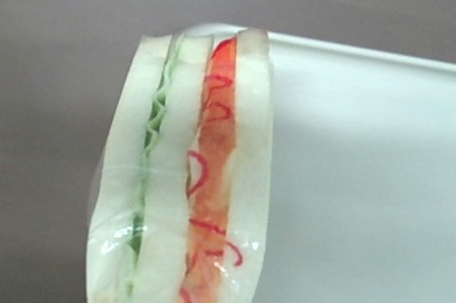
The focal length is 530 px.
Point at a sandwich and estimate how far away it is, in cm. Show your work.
Position in the image: (178, 249)
Endpoints: (87, 260), (260, 274)
Span in the image = √((260 − 87)² + (274 − 260)²) = 174 px
Real span ≈ 4.8 cm
Depth = focal length × real span ÷ span in the image = 530 × 4.8 ÷ 174 = 14.6 cm
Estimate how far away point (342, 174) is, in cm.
28.0
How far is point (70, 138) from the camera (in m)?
0.281
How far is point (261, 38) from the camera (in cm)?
19.2
